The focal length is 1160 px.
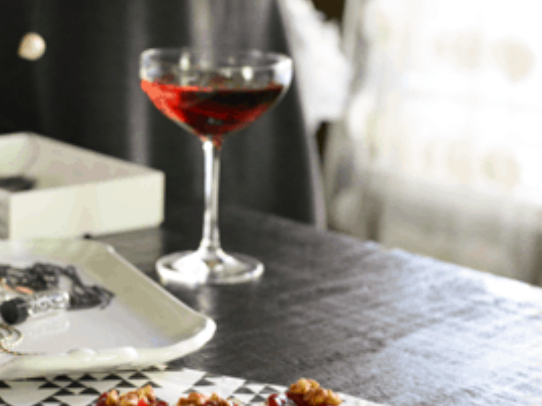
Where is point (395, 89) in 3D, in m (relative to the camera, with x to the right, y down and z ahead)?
(0.30, -0.28, 2.91)

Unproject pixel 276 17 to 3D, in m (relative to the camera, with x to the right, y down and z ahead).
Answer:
(0.01, -0.32, 2.01)

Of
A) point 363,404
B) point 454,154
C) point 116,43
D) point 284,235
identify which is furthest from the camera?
point 454,154

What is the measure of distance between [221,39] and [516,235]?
104 centimetres

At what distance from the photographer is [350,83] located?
301 centimetres

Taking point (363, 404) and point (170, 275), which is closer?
point (363, 404)

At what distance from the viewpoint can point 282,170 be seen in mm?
2014

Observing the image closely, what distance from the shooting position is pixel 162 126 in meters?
1.91

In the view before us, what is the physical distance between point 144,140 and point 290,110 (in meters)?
0.27

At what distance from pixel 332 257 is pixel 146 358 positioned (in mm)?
421

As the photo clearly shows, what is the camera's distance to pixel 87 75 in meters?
1.84

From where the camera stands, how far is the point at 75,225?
1248 mm

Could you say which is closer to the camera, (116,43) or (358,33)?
(116,43)

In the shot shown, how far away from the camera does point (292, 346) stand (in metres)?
0.96

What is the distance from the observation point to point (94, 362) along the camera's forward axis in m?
0.84

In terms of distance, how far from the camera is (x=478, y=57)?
2.71m

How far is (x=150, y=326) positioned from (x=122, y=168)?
427mm

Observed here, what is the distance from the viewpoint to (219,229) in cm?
134

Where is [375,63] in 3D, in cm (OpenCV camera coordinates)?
(26, -35, 294)

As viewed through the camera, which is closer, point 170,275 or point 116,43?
point 170,275

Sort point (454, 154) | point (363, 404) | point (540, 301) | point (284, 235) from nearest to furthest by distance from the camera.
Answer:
point (363, 404) → point (540, 301) → point (284, 235) → point (454, 154)

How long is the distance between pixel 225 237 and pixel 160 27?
0.66 metres

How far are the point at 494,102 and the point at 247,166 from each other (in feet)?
3.04
